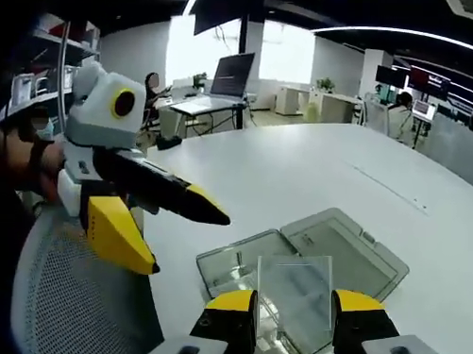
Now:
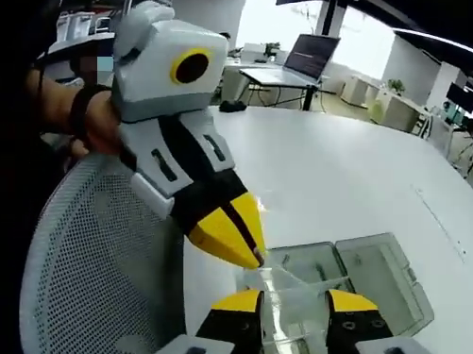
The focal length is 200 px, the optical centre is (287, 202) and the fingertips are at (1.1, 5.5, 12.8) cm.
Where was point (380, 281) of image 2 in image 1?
[338, 252]
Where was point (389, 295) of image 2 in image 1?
[353, 262]
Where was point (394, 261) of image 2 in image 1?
[347, 231]
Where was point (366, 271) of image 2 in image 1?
[319, 246]
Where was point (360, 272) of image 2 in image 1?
[313, 249]
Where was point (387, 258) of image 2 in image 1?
[339, 230]
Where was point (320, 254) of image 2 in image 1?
[268, 243]
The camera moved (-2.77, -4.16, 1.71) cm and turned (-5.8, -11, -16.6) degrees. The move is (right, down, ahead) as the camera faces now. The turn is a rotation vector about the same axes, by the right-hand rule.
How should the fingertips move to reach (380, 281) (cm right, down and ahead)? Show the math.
Match in image 1: (338, 252)
Lens distortion: too large to triangulate
Depth: about 23.9 cm
Right of the camera: about 12.9 cm
Down from the camera: about 11.0 cm
Offset = (right, down, depth) - fingertips = (12.9, 11.0, 23.9) - (1.1, 5.5, 12.8) = (11.8, 5.5, 11.1) cm
If I closed now, would that point be between the fingertips? no
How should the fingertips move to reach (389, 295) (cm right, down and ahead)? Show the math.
Match in image 1: (353, 262)
Lens distortion: too large to triangulate
Depth: about 22.6 cm
Right of the camera: about 14.0 cm
Down from the camera: about 12.7 cm
Offset = (right, down, depth) - fingertips = (14.0, 12.7, 22.6) - (1.1, 5.5, 12.8) = (12.9, 7.2, 9.8) cm
If I closed now, would that point be between the fingertips? no
